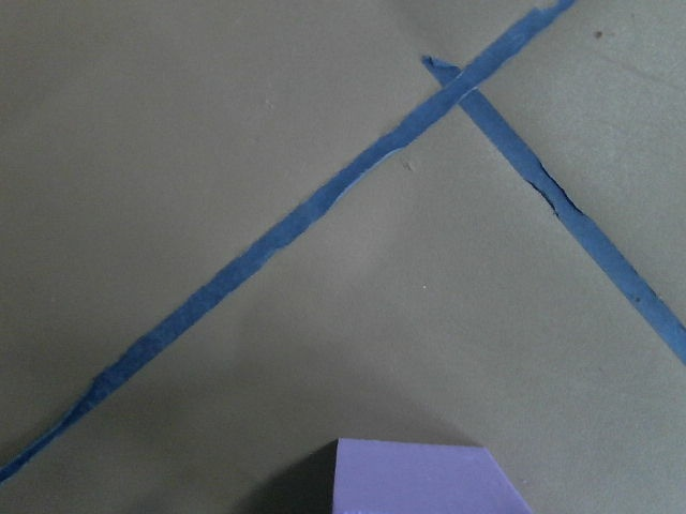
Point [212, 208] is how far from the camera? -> roughly 20.7 cm
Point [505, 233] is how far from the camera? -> roughly 20.5 cm
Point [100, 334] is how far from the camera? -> roughly 20.7 cm
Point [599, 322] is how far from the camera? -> roughly 20.4 cm
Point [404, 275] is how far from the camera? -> roughly 20.5 cm
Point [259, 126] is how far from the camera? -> roughly 20.7 cm
